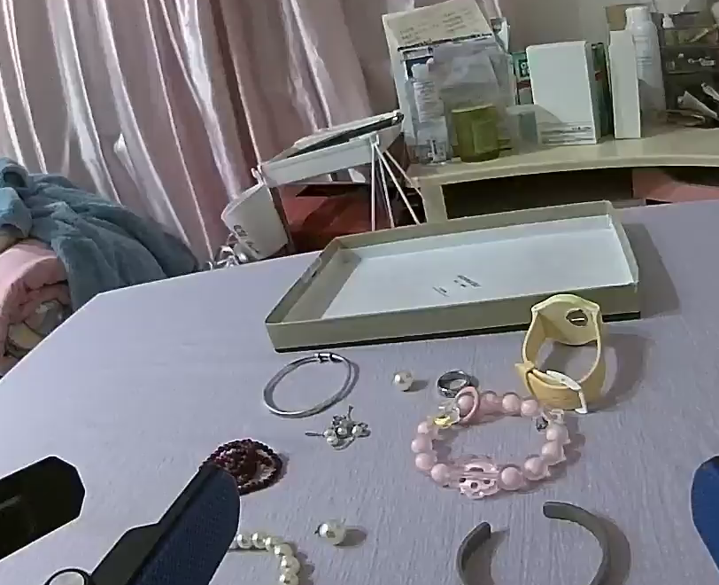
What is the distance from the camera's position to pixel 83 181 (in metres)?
1.442

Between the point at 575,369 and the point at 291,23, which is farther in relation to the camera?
the point at 291,23

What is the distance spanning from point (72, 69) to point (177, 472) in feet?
4.595

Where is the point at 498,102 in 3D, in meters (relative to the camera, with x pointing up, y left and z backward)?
(0.341, -0.238, -0.911)

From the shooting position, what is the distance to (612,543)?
0.205 meters

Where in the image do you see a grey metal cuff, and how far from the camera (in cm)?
(532, 573), 20.6 cm

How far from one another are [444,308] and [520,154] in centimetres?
60.1

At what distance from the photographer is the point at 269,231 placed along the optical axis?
92.1cm

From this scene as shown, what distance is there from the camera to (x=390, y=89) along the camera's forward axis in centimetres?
120.0

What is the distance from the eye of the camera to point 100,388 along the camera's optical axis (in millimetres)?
500

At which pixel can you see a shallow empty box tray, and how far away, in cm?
(380,330), 41.7 cm

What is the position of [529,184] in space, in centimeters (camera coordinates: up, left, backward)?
(19.4, -29.9, -92.8)

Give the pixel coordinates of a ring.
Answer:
[452,383]

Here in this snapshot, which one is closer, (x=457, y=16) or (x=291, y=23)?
(x=457, y=16)

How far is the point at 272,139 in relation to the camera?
127.5cm

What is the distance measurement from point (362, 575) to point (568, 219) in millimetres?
409

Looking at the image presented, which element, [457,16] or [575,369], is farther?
[457,16]

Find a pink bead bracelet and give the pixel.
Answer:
[495, 454]

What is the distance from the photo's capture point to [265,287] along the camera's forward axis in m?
0.613

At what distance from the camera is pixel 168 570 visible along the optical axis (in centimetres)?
8.1

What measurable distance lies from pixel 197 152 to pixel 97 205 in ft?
0.966

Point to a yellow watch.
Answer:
(566, 359)
